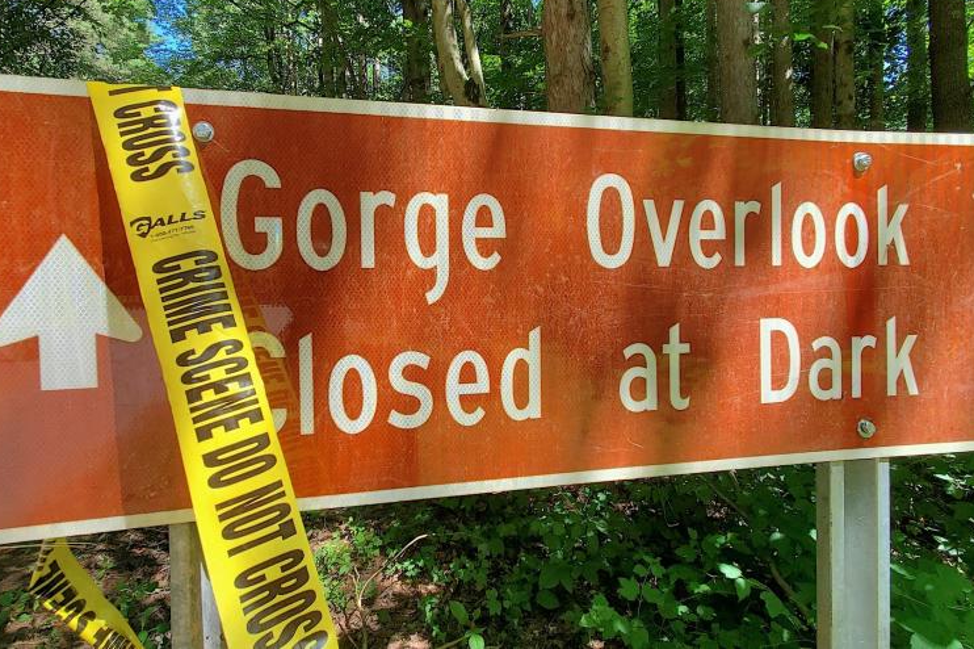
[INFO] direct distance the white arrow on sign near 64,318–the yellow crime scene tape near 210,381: 7.3 in.
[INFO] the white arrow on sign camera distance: 29.6 in.
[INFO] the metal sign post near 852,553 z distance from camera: 39.5 in.
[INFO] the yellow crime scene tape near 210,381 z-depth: 29.4 in.
